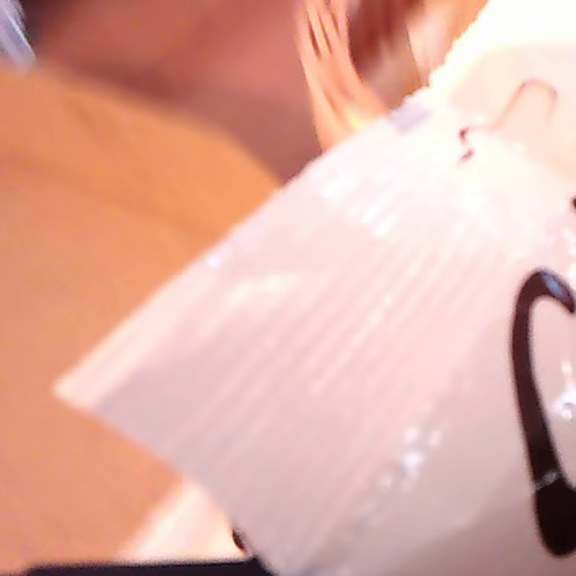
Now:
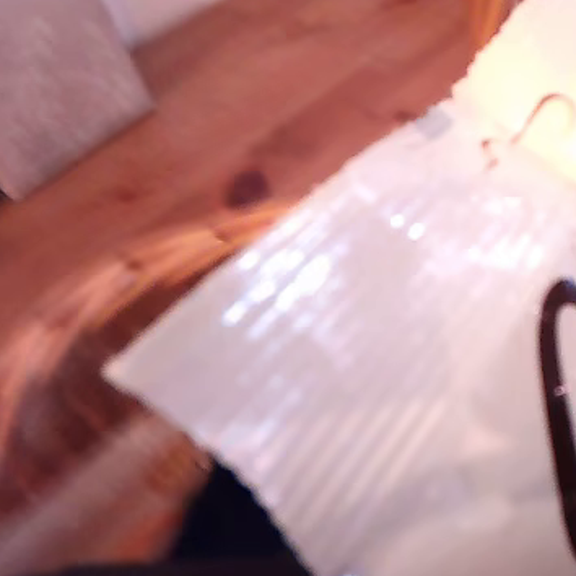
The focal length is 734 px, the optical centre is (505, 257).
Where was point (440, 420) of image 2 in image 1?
moved
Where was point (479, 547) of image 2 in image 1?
moved
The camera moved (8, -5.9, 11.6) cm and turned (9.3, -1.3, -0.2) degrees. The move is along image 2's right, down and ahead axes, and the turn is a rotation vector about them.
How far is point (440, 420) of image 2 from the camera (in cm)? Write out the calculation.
Same point in image 1: it moved, so can't triangulate
Depth by eye ≈ 7.0 cm
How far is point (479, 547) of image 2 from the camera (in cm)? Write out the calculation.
Same point in image 1: it moved, so can't triangulate
Depth by eye ≈ 7.0 cm
